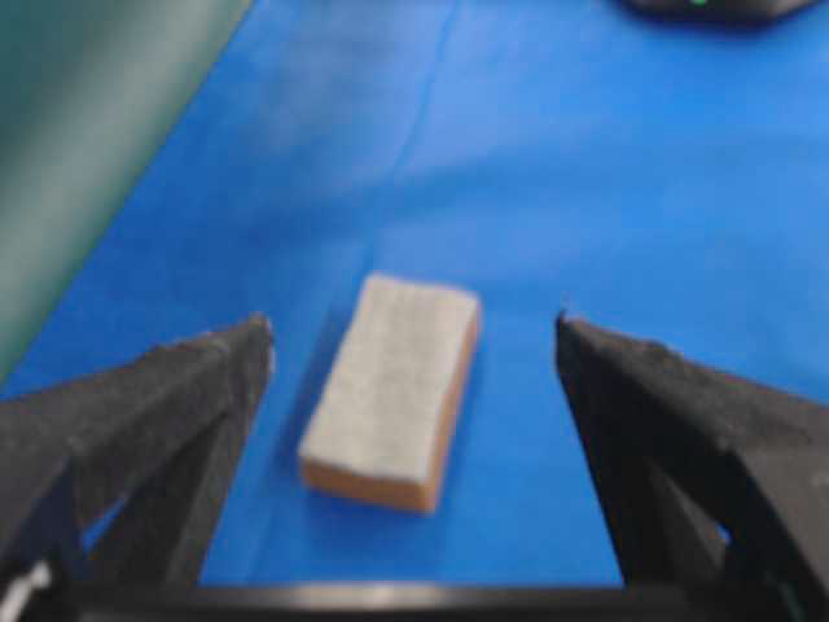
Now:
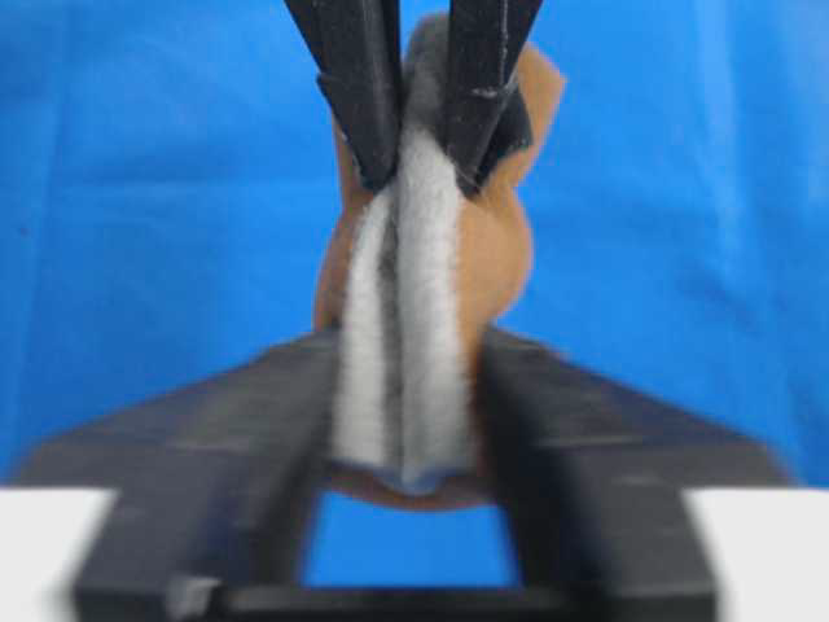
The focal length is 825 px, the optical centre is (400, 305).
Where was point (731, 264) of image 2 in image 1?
out of view
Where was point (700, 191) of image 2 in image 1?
out of view
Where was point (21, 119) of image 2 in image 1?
[334, 231]
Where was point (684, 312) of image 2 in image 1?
out of view
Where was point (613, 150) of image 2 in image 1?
[796, 320]
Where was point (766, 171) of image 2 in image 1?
out of view
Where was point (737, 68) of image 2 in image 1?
out of view
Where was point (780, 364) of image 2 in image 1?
out of view
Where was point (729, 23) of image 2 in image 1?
out of view
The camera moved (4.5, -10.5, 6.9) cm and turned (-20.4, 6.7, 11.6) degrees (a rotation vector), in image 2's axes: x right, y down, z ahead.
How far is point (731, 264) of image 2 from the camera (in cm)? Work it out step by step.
Same point in image 1: out of view, so can't triangulate
Depth by eye ≈ 29.0 cm
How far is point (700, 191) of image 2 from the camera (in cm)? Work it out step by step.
Same point in image 1: out of view, so can't triangulate
Depth by eye ≈ 30.0 cm
